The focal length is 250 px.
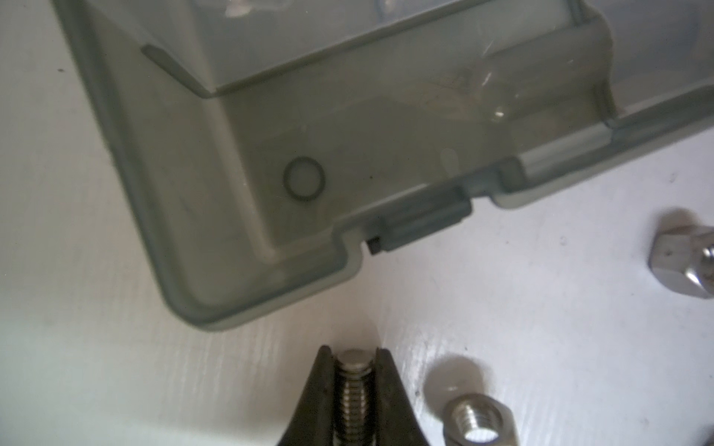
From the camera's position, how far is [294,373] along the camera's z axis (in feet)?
0.316

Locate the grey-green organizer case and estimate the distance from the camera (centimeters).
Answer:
[270, 173], 9.0 centimeters

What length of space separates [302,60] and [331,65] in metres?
0.011

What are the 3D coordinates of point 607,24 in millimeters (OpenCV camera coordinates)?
(94, -69, 93)

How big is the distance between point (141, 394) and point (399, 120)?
0.134 meters

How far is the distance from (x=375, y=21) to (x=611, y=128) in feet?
0.317

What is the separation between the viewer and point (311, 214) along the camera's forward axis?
92mm

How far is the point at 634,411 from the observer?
10.2 centimetres

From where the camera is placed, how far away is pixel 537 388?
9.9cm

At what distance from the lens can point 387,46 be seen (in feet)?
0.295

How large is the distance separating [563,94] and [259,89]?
113mm

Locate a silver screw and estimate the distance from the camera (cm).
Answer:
[354, 385], 7.4 cm

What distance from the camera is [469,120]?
9.3 centimetres

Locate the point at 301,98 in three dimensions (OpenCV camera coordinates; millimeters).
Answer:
(-20, -41, 90)

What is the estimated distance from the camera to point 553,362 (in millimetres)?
99

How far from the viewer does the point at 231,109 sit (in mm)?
89
